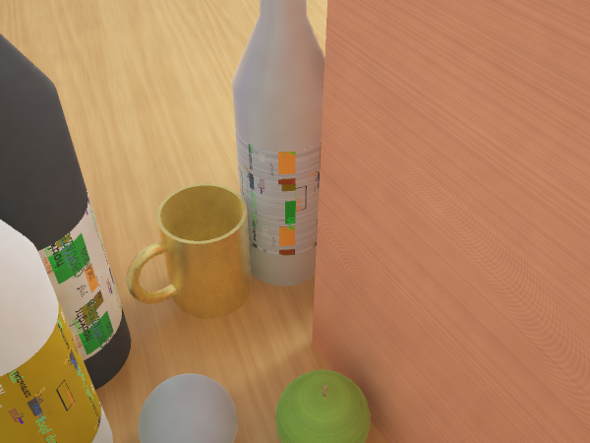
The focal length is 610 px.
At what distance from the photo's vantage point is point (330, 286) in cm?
42.5

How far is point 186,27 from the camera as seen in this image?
3.005ft

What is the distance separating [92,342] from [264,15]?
25.8 centimetres

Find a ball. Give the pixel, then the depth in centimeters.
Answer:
[188,420], 38.2 centimeters

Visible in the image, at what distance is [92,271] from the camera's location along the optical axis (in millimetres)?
408

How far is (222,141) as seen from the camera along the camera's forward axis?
70.5cm

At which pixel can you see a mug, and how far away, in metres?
(200,266), 0.473 metres

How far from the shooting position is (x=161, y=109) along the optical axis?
752 millimetres

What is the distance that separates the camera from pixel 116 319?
1.500 feet

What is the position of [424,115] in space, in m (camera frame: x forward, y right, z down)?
(0.269, 0.057, -0.047)

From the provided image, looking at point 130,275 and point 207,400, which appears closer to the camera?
point 207,400

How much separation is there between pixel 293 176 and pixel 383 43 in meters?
0.20

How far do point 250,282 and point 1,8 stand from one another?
71.3 centimetres

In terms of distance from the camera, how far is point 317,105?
0.43m

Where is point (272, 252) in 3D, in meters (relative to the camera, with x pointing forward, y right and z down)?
(0.518, -0.019, 0.026)

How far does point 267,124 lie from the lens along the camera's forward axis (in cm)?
42.8

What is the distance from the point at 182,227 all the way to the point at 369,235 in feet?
0.74

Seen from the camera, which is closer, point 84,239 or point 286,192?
point 84,239

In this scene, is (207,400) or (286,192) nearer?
(207,400)
